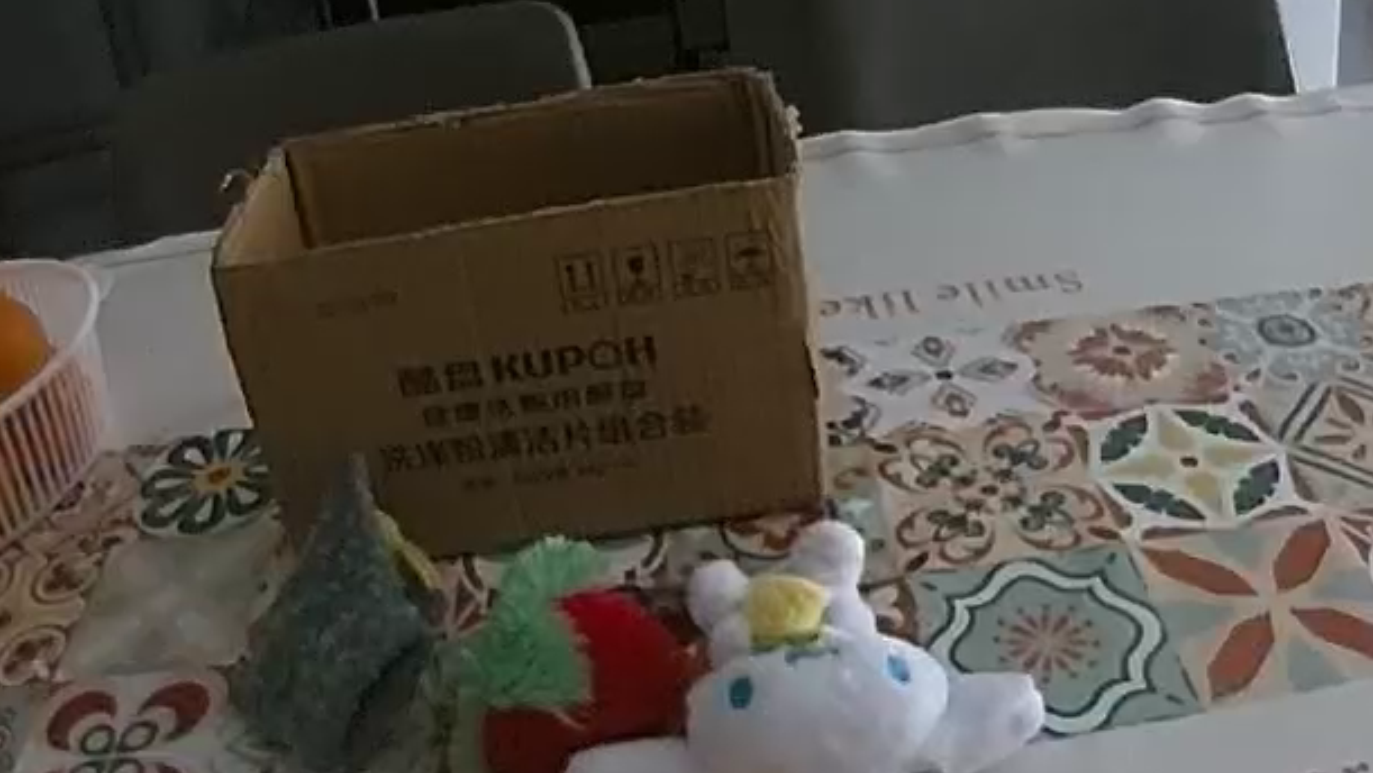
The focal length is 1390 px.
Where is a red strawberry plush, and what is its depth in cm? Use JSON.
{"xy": [594, 684], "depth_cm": 45.0}
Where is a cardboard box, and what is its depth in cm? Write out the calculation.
Pixel: (538, 324)
Edge pixels: (232, 361), (809, 286)
Size in the image = √((809 - 232)² + (361 - 286)²) = 582 px
True size ≈ 23.1 cm
Depth = focal length · true size / size in the image = 1390 · 23.1 / 582 = 55.2 cm
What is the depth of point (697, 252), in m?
0.517
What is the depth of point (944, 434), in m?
0.634
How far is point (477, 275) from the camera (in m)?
0.512
